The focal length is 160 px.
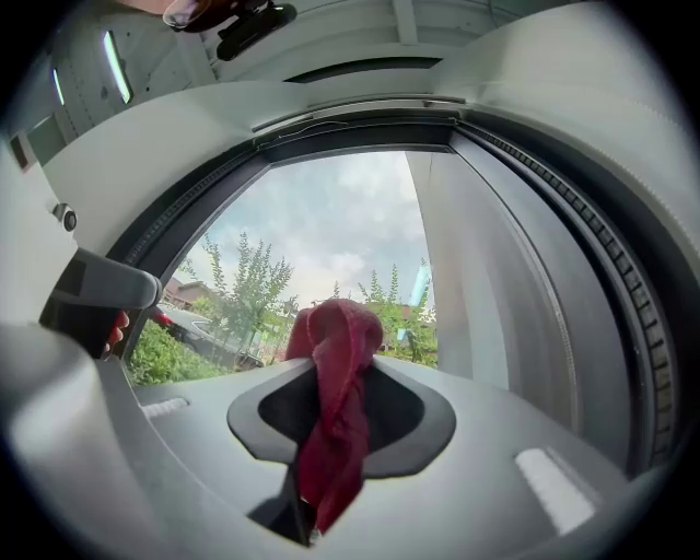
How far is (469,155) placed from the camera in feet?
0.917

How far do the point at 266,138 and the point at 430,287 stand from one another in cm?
224.0

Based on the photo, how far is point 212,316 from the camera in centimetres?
247.7

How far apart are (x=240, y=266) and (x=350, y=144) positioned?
117.49 inches

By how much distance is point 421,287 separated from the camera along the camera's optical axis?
7.043ft

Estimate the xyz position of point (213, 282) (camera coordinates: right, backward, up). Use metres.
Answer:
(-2.250, -2.283, -0.101)

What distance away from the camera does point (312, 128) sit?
39.0cm

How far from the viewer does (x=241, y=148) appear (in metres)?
0.421

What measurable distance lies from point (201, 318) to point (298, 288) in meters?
1.966

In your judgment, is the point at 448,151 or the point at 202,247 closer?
the point at 448,151

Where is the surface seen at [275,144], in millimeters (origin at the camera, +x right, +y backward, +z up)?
(-250, -438, 440)

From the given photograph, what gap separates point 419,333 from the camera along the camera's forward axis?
195.1 cm

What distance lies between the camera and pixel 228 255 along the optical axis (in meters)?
2.419

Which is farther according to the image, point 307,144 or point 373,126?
point 307,144

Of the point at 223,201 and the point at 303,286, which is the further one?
the point at 303,286

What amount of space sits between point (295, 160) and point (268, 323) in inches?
117.95

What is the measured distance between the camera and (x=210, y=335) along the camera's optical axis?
2.481m

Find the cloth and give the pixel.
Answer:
(335, 405)
